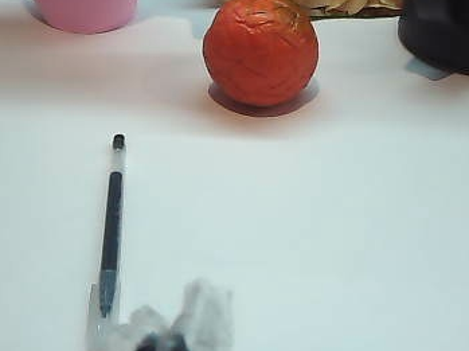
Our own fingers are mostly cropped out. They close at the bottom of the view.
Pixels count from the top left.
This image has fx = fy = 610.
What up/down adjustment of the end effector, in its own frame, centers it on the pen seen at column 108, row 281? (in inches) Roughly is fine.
Down by 5 inches.

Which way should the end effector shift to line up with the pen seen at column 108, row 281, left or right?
Left.

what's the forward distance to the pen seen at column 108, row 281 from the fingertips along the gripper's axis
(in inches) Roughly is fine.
5 inches.

